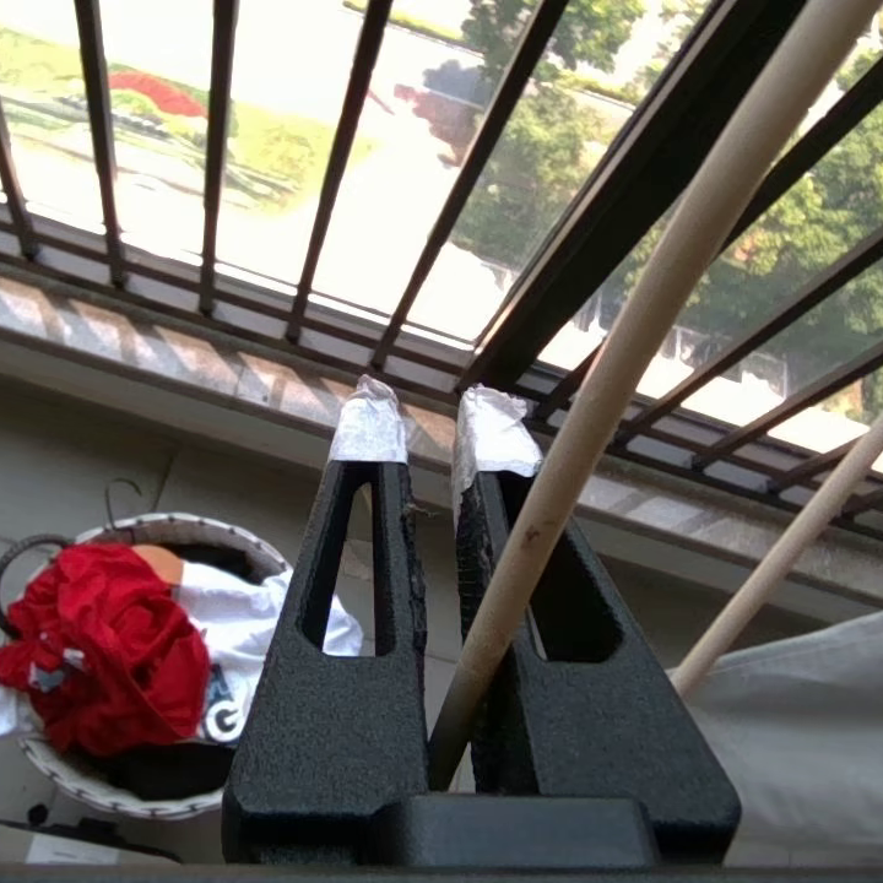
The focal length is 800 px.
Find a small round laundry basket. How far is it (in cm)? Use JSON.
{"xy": [185, 531], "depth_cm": 101.9}
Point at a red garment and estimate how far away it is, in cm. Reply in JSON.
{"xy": [97, 608], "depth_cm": 85.2}
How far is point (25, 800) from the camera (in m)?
1.165
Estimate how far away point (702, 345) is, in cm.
100.7
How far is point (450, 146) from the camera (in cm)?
79.6
